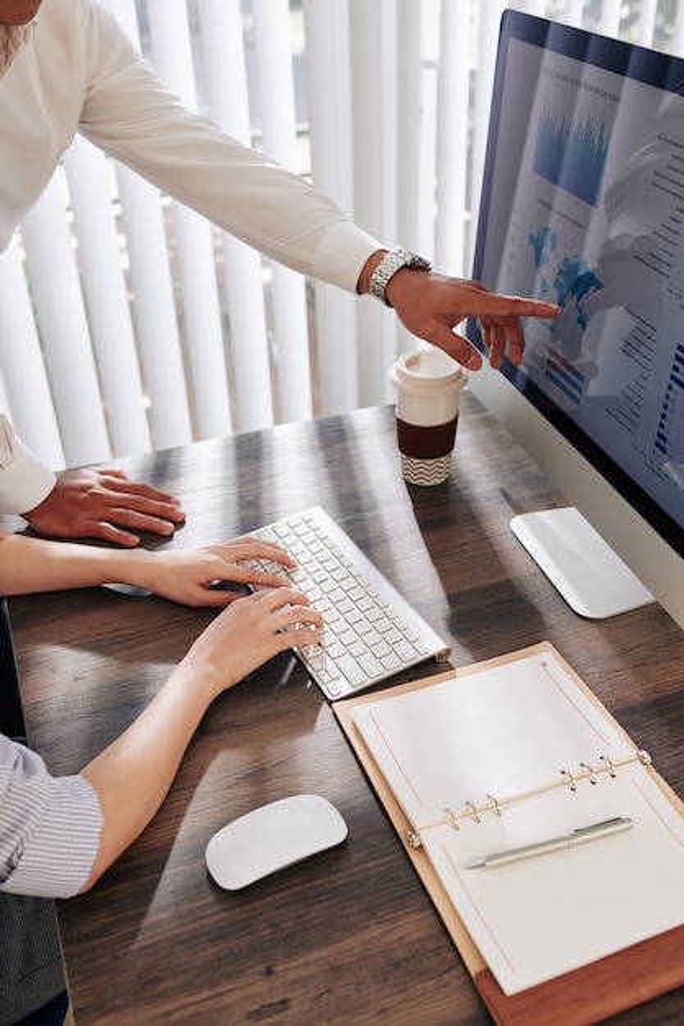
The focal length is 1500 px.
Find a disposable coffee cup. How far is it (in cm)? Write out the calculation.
Pixel: (427, 413)
Edges: (425, 484), (428, 349)
Apparent size = sqrt((428 - 425)**2 + (484 - 349)**2) = 135 px
Physical size ~ 13.6 cm
Distance from the camera = focal length * physical size / apparent size = 1500 * 13.6 / 135 = 151.1 cm
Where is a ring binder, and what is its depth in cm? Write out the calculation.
Pixel: (519, 797)
Edges: (407, 835), (648, 754)
Apparent size = sqrt((648 - 407)**2 + (835 - 754)**2) = 254 px
Physical size ~ 20.0 cm
Distance from the camera = focal length * physical size / apparent size = 1500 * 20.0 / 254 = 118.1 cm
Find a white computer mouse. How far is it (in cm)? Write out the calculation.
Pixel: (273, 839)
Edges: (207, 867), (337, 812)
Apparent size = sqrt((337 - 207)**2 + (867 - 812)**2) = 141 px
Physical size ~ 10.9 cm
Distance from the camera = focal length * physical size / apparent size = 1500 * 10.9 / 141 = 116.0 cm
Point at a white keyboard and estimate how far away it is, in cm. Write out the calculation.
Pixel: (350, 607)
Edges: (287, 517), (394, 672)
Apparent size = sqrt((394 - 287)**2 + (672 - 517)**2) = 188 px
Physical size ~ 17.2 cm
Distance from the camera = focal length * physical size / apparent size = 1500 * 17.2 / 188 = 137.2 cm
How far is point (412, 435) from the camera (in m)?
1.532
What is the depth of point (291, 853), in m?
1.149
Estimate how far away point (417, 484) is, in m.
1.578
